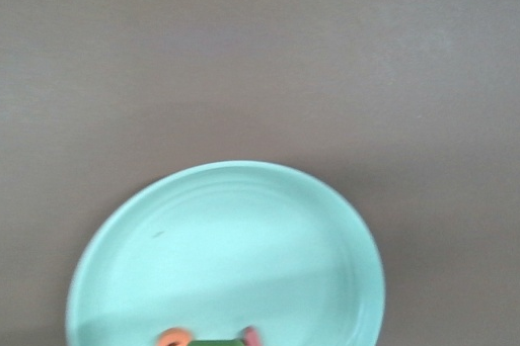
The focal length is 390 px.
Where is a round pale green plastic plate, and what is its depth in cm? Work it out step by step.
Location: (227, 246)
Edge pixels: (72, 284), (383, 288)
Span in pixels = √((383 − 72)² + (288 − 284)²) = 311 px
True span ≈ 19.2 cm
Depth = focal length × true span ÷ span in pixels = 390 × 19.2 ÷ 311 = 24.1 cm
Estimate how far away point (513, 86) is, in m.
0.270
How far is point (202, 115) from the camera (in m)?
0.236
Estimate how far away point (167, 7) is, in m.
0.220
